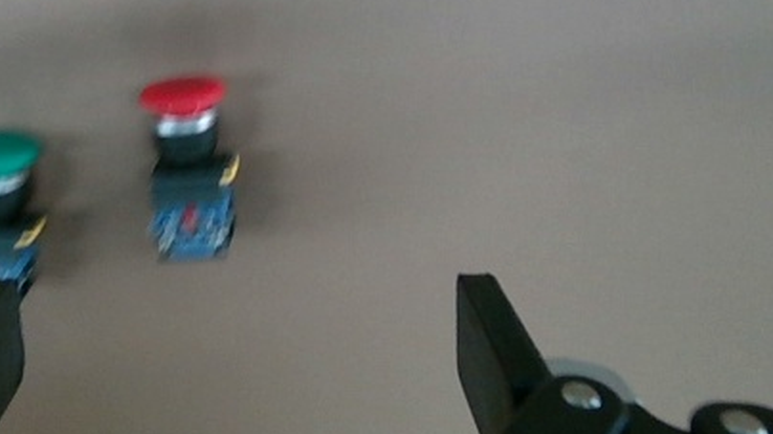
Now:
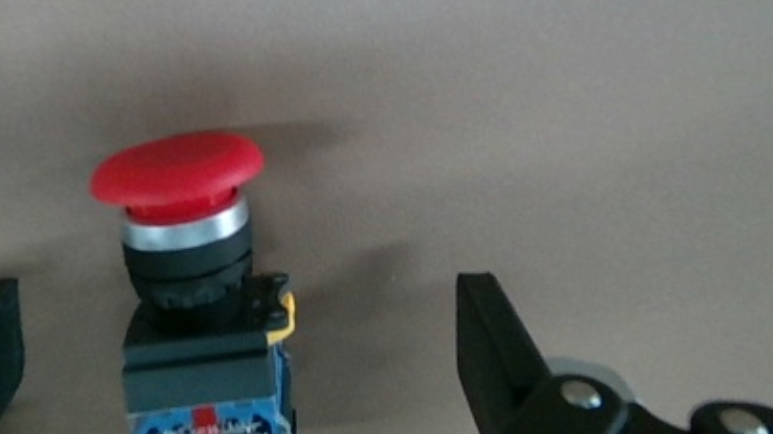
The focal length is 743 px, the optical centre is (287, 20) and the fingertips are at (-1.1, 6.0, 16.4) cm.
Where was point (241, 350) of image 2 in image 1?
[209, 183]
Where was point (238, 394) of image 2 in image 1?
[206, 204]
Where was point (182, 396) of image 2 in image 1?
[179, 204]
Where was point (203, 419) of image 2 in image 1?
[188, 215]
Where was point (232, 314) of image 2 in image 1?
[206, 164]
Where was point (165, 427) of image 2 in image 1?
[169, 218]
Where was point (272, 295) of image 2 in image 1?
[225, 162]
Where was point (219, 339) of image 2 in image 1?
[199, 175]
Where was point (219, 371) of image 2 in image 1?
[198, 192]
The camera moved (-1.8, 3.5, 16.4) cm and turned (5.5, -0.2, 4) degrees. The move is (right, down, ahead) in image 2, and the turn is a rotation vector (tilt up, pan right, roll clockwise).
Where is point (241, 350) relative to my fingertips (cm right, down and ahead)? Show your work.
Same point in image 1: (209, 183)
Lens distortion: small
Corrected for the turn = (209, 183) rotated by (-5.5, 0.2, -4) degrees = (224, 265)
Parallax in y = 265 - 350 = -85 px
Pixels from centre = 265 - 20 = 245 px
Depth = (focal length * move down - pixels from centre * move ahead) / parallax = (743 * 3.5 - 245 * 16.4) / (-85) = (2600.5 - 4018) / (-85) = -1417.5 / (-85) = 16.7 cm
Right of the camera = (x - centre x) * depth / focal length = (241 - 287) * 16.7 / 743 = -1.0 cm
Down from the camera = (y - centre y) * depth / focal length = (350 - 20) * 16.7 / 743 = 7.4 cm
Offset = (right, down, depth) - fingertips = (-1.0, 7.4, 16.7) - (-1.1, 6.0, 16.4) = (0.1, 1.4, 0.3) cm
Between the fingers? maybe
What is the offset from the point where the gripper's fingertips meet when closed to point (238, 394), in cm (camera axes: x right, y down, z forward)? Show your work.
Same point in image 1: (206, 204)
Lens distortion: small
Corrected for the turn = (206, 204) rotated by (-5.5, 0.2, -4) degrees = (222, 287)
Parallax in y = 287 - 394 = -107 px
Pixels from centre = 287 - 20 = 267 px
Depth = (focal length * move down - pixels from centre * move ahead) / parallax = (743 * 3.5 - 267 * 16.4) / (-107) = (2600.5 - 4378.8) / (-107) = -1778.3 / (-107) = 16.6 cm
Right of the camera = (x - centre x) * depth / focal length = (238 - 287) * 16.6 / 743 = -1.1 cm
Down from the camera = (y - centre y) * depth / focal length = (394 - 20) * 16.6 / 743 = 8.4 cm
Offset = (right, down, depth) - fingertips = (-1.1, 8.4, 16.6) - (-1.1, 6.0, 16.4) = (0.0, 2.4, 0.2) cm
Between the fingers? no
